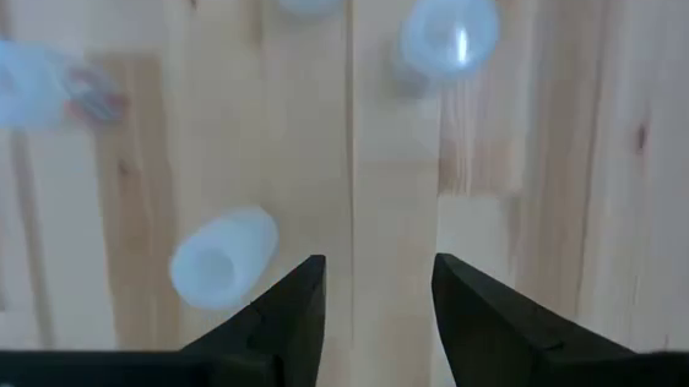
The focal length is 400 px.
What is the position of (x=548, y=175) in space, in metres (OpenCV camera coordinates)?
(0.105, -0.009, 0.204)

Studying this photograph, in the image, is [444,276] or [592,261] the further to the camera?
[592,261]

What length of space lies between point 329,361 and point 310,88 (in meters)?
0.150

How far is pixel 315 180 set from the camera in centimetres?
20.6

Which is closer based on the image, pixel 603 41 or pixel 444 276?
pixel 444 276

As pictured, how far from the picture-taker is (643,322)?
0.710 feet

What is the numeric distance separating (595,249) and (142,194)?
9.53 inches

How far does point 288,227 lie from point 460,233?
0.091m

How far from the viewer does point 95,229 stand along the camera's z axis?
21.1cm

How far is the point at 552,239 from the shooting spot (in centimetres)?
20.9

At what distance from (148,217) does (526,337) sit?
0.654ft

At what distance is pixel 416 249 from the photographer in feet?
0.693

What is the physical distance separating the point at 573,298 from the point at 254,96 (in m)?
0.201

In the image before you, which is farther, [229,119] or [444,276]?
[229,119]

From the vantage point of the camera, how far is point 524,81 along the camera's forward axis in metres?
0.197

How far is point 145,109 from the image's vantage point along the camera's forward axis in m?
0.201

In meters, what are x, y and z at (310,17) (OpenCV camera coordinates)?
(-0.016, -0.085, 0.194)

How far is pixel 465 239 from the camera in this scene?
210 mm

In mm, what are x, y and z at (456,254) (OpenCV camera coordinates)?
(60, 33, 211)

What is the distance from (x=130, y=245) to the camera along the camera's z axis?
21.3 cm

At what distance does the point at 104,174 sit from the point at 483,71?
200mm
